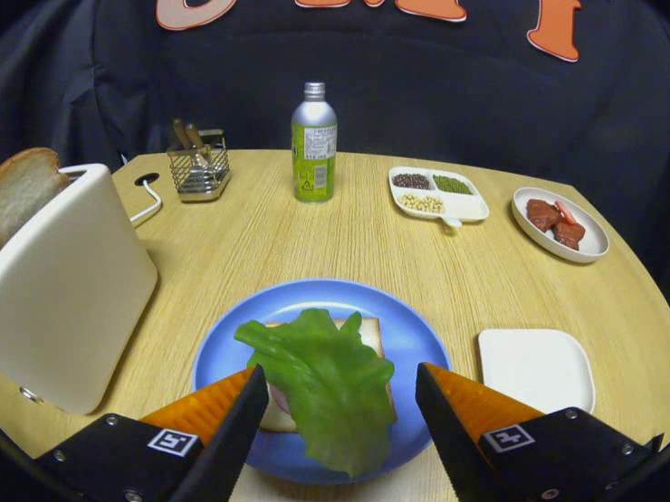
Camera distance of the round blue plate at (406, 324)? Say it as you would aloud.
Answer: Twenty-five centimetres.
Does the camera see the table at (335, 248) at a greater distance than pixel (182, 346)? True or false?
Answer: True.
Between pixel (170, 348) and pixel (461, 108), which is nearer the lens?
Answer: Pixel (170, 348).
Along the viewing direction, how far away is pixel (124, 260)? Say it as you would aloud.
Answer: Twenty-two centimetres.
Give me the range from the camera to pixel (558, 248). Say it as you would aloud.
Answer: Thirty-five centimetres.
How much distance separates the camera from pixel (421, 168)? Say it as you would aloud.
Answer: Fifty-four centimetres.
